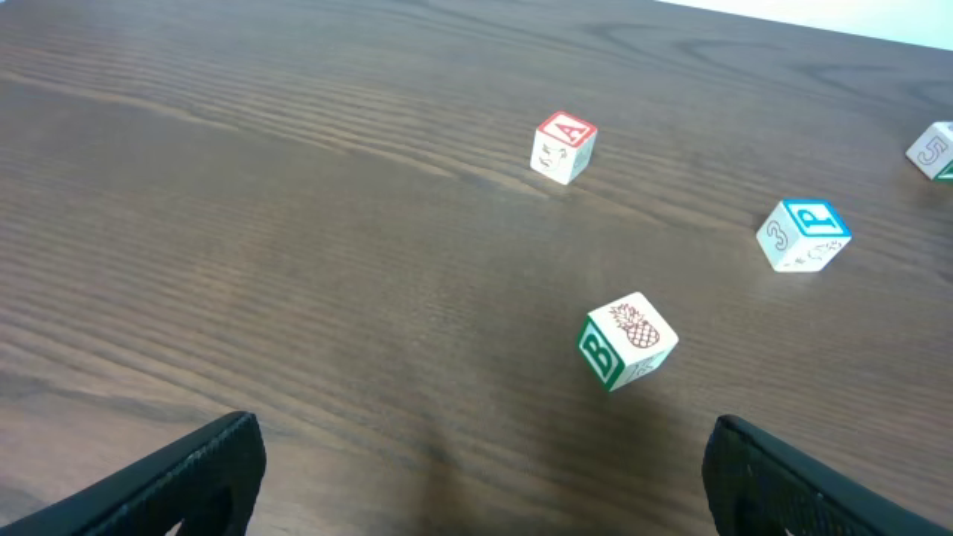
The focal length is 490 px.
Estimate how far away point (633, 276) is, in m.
0.27
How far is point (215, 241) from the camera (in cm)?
26.9
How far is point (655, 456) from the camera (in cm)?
21.0
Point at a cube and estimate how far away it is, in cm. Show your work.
Location: (627, 337)
Endpoints: (588, 363), (659, 316)
Size in pixels = sqrt((659 - 588)^2 + (363 - 316)^2) = 85 px
Physical size: about 3.9 cm
Depth = focal length * physical size / size in pixels = 490 * 3.9 / 85 = 22.5 cm
